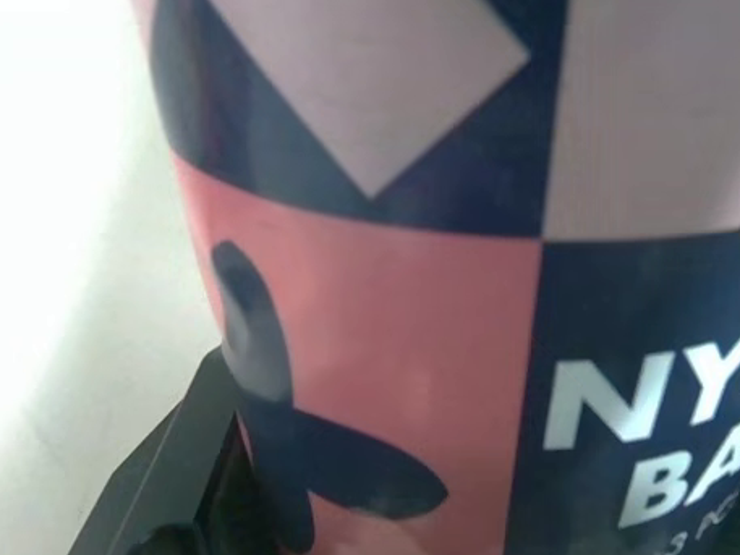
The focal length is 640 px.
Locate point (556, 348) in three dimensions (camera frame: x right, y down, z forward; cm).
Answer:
(1.5, 0.6, 4.9)

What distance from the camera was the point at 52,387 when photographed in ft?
0.493

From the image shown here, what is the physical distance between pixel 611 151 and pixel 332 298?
2.4 centimetres

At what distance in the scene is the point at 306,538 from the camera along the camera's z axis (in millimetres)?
61

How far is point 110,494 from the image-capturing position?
0.207ft

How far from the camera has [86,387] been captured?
14.9 cm

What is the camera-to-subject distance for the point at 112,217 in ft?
0.547

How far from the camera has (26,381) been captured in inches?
5.98

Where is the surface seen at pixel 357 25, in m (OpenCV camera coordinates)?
(-0.001, -0.016, 0.041)

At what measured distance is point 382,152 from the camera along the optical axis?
0.146ft

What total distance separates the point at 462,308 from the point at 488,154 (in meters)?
0.012

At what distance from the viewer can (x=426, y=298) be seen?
4.9cm

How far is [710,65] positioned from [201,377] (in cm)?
5.8

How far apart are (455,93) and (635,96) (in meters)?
0.011

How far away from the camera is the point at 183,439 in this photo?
0.065 m

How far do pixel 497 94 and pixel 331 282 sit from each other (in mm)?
20

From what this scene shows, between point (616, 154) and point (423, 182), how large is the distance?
0.52 inches

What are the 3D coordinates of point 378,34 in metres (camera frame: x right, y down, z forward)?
(0.001, -0.015, 0.041)
